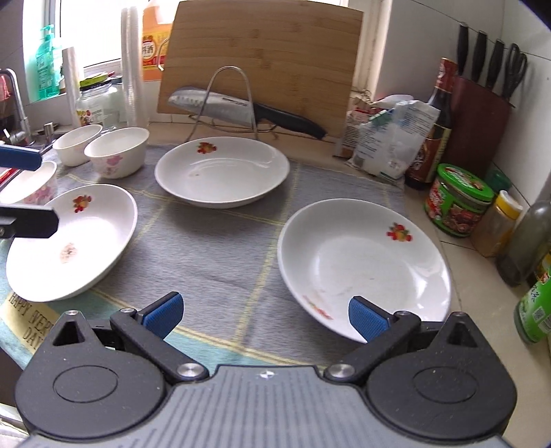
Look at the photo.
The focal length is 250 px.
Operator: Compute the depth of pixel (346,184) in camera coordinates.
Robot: I'd estimate 378 mm.
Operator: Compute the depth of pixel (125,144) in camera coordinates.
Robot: I'd estimate 374 mm.
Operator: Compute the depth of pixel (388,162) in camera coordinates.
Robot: I'd estimate 377 mm.
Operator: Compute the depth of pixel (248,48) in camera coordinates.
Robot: I'd estimate 356 mm.
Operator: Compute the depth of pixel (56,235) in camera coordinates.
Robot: I'd estimate 245 mm.
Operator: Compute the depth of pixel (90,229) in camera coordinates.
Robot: I'd estimate 259 mm.
